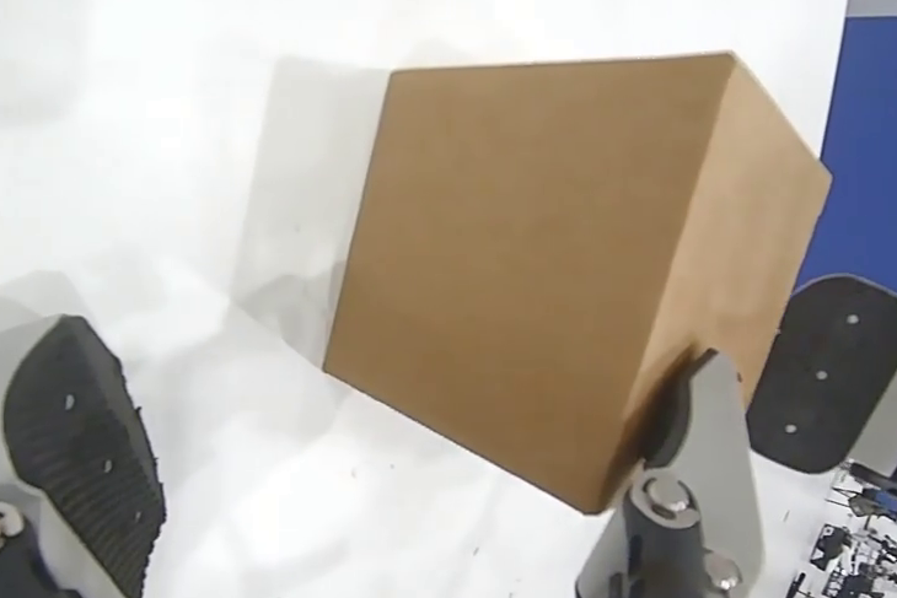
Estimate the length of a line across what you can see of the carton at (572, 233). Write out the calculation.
Physical size ≈ 8.2 cm
Opposite edges: (489, 459), (637, 59)
Size in the image = √((637 - 489)² + (459 - 59)²) = 427 px
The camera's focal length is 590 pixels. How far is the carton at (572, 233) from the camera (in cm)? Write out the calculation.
Distance = focal length × physical size / size in the image = 590 × 8.2 / 427 = 11.3 cm
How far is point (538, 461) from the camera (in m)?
0.118
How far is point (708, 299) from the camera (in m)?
0.117
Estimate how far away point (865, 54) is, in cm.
80.6
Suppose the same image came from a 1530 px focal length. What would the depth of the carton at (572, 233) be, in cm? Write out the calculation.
Distance = focal length × physical size / size in the image = 1530 × 8.2 / 427 = 29.4 cm
